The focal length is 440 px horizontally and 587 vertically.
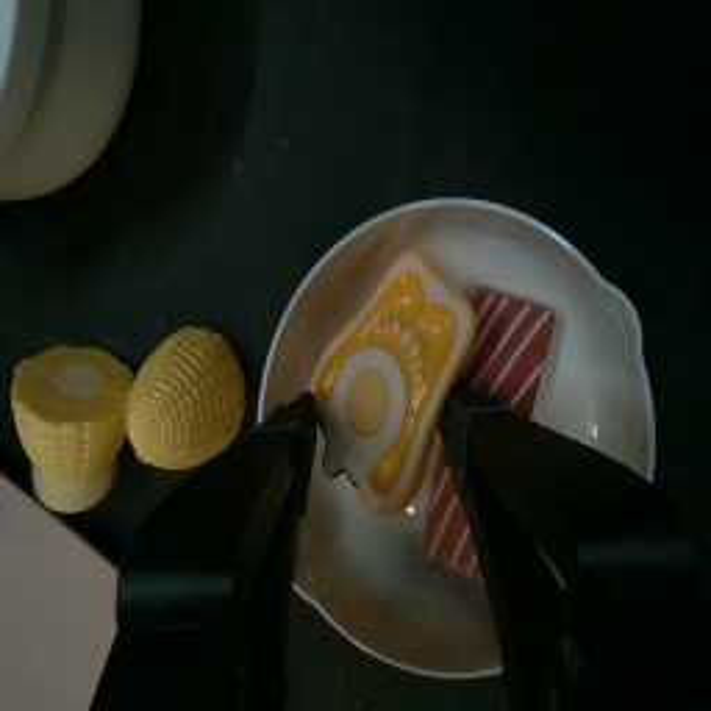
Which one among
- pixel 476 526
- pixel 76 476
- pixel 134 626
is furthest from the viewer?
pixel 76 476

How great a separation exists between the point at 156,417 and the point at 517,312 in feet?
0.407

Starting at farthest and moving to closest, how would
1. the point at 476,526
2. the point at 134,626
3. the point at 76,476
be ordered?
1. the point at 76,476
2. the point at 476,526
3. the point at 134,626

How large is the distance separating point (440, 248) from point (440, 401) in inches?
1.40

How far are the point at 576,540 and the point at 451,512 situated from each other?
0.075 metres

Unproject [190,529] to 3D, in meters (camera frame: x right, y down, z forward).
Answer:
(-0.030, 0.023, 0.076)

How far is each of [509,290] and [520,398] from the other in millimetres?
26

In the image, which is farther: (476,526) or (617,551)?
(476,526)

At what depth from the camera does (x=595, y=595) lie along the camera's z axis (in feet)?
0.233

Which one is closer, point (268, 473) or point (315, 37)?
point (268, 473)

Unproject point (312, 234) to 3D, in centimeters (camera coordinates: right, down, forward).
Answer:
(-1.6, -3.2, 15.7)

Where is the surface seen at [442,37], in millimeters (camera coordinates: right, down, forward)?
(27, -75, 138)

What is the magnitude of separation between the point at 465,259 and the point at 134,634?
11.1 cm

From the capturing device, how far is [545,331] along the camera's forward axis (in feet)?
0.437

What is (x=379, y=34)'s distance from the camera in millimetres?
142

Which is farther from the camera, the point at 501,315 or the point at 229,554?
the point at 501,315

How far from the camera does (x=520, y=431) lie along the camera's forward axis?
4.10 inches

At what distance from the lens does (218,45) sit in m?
0.153

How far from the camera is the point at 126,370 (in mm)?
178

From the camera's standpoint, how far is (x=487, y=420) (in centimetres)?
11.2

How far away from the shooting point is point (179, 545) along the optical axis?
0.073 meters

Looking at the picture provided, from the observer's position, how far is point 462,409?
123 millimetres
